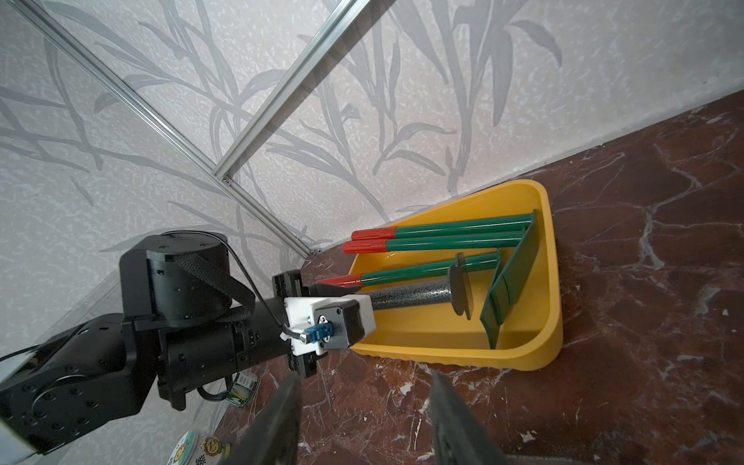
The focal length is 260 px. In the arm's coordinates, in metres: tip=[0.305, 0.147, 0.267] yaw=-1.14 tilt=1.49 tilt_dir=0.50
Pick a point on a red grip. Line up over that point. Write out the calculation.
Red grip: at (370, 246)
Going straight down, the gripper lands: below the picture
Gap right in the picture ~ -0.127 m
Gap up in the picture ~ 0.373 m
Picture right, in the arm's axes = (cos(yaw), sin(yaw)) = (cos(-1.14), sin(-1.14)) = (0.418, -0.909)
Picture up, in the arm's axes = (-sin(yaw), cos(yaw)) = (0.909, 0.418)
Move = gap right * picture right + gap up * picture up = -0.127 * (0.418, -0.909) + 0.373 * (0.909, 0.418) = (0.286, 0.271) m
Goal = tip + move = (0.305, 0.147) + (0.286, 0.271) = (0.591, 0.418) m
Distance to move = sqrt(0.286**2 + 0.271**2) = 0.394 m
Lined up already (within 0.02 m)? 0.394 >= 0.02, so no
